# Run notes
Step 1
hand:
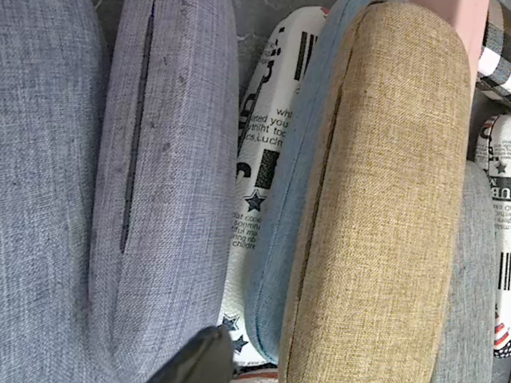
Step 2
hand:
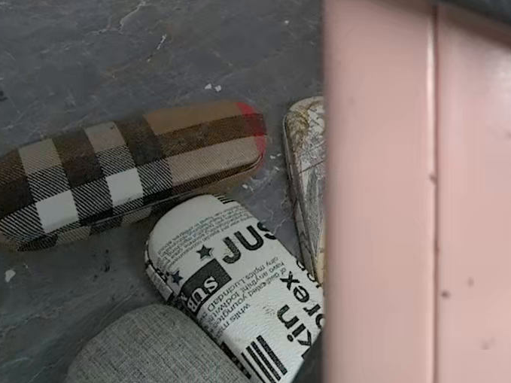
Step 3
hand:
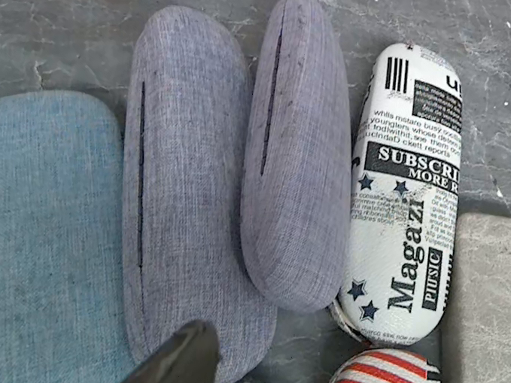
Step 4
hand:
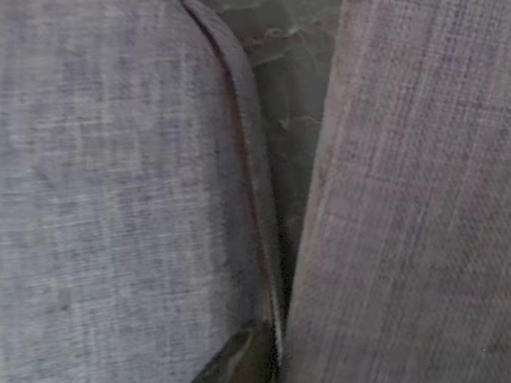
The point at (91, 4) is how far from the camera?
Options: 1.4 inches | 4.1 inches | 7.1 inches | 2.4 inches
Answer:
4.1 inches
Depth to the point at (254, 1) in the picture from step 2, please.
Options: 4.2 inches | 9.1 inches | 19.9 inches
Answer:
19.9 inches
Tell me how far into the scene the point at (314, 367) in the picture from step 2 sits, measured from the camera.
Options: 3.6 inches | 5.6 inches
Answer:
3.6 inches
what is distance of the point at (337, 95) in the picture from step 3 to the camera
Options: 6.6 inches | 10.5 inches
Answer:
10.5 inches
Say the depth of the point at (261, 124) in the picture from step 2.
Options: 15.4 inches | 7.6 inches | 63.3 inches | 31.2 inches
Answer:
15.4 inches
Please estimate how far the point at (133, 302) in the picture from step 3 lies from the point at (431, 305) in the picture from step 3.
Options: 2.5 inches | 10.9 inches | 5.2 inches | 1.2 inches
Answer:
5.2 inches
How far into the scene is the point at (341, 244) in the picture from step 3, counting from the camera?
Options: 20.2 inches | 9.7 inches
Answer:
9.7 inches
